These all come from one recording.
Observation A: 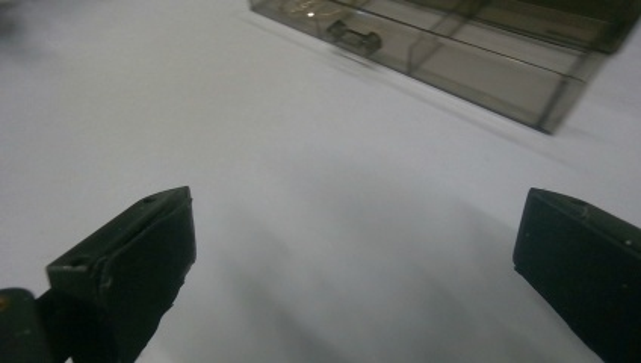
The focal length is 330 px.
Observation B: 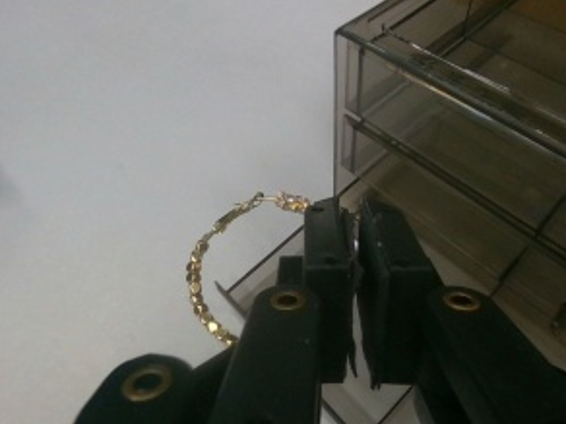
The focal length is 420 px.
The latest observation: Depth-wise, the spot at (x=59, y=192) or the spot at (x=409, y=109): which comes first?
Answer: Measured from the camera, the closer of the spot at (x=59, y=192) and the spot at (x=409, y=109) is the spot at (x=409, y=109).
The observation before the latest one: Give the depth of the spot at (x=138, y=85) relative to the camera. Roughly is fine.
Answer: The distance between the camera and the spot at (x=138, y=85) comes out to 22 cm.
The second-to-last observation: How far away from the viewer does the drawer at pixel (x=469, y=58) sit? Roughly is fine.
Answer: The distance between the camera and the drawer at pixel (x=469, y=58) comes out to 15 cm.
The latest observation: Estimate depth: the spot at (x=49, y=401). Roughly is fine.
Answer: The spot at (x=49, y=401) lies at roughly 18 cm from the camera.
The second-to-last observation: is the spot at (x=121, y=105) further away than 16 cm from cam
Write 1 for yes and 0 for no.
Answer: 1
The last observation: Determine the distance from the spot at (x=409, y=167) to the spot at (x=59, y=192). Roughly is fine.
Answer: The segment joining the spot at (x=409, y=167) and the spot at (x=59, y=192) has a length of 20 cm.
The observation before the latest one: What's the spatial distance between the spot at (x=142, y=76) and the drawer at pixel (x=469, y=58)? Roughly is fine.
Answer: A string stretched from the spot at (x=142, y=76) to the drawer at pixel (x=469, y=58) would measure 20 cm.
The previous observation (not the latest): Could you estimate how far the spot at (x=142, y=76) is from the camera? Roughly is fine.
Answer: The depth of the spot at (x=142, y=76) is 22 cm.
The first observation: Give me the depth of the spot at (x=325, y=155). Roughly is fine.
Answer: The distance between the camera and the spot at (x=325, y=155) comes out to 16 cm.
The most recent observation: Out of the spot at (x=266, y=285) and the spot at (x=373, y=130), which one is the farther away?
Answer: For the spot at (x=266, y=285) versus the spot at (x=373, y=130), the deeper object is the spot at (x=266, y=285).
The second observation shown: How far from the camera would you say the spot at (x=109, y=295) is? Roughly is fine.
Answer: The distance from the camera to the spot at (x=109, y=295) is 21 cm.
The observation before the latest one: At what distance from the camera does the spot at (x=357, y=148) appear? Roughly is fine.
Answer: The estimated depth of the spot at (x=357, y=148) from the camera is 16 cm.
